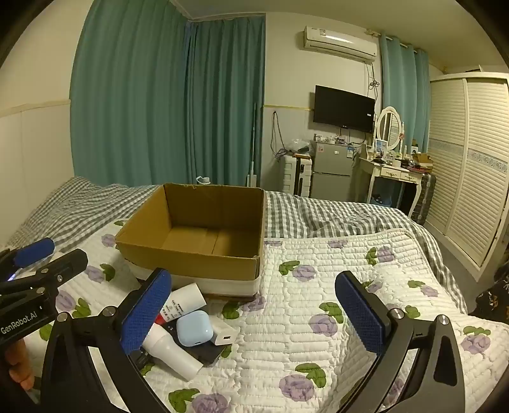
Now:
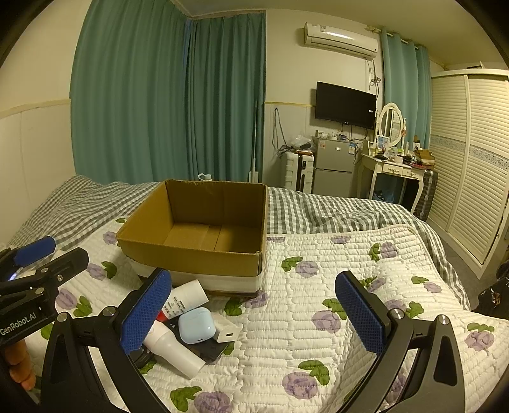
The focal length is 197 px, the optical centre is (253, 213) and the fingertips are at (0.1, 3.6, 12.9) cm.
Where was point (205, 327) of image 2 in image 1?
[203, 330]
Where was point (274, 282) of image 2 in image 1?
[271, 286]
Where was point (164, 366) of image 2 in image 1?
[162, 368]
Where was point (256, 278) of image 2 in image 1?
[254, 282]
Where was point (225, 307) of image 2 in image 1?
[223, 310]
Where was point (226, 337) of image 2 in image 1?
[224, 340]
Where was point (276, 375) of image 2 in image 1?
[273, 378]
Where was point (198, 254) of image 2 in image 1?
[197, 258]
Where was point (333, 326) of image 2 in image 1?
[329, 329]
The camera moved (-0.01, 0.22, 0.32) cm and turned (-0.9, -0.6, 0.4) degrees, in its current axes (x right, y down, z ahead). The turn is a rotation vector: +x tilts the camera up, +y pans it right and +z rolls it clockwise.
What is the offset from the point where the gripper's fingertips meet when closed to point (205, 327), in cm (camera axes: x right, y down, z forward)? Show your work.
Match in image 1: (203, 330)
Lens distortion: too large to triangulate
Estimated depth ~ 20.9 cm
Right of the camera ~ -6.0 cm
Down from the camera ~ 14.1 cm
From the fingertips = (right, down, depth) - fingertips = (-6.0, 14.1, 20.9) - (0.1, 3.6, 12.9) = (-6.1, 10.5, 8.0) cm
If I closed now, would that point be between the fingertips? no
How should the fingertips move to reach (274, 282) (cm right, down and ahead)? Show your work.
Match in image 1: (271, 286)
Lens distortion: small
Corrected for the turn = (271, 286) rotated by (0.9, 0.6, -0.4) degrees = (273, 282)
Shift in x = 273 - 274 = -1 px, too small to triangulate
Estimated depth ~ 31.9 cm
Right of the camera ~ 3.4 cm
Down from the camera ~ 11.8 cm
From the fingertips = (right, down, depth) - fingertips = (3.4, 11.8, 31.9) - (0.1, 3.6, 12.9) = (3.3, 8.2, 19.0) cm
If I closed now, would that point be between the fingertips? no
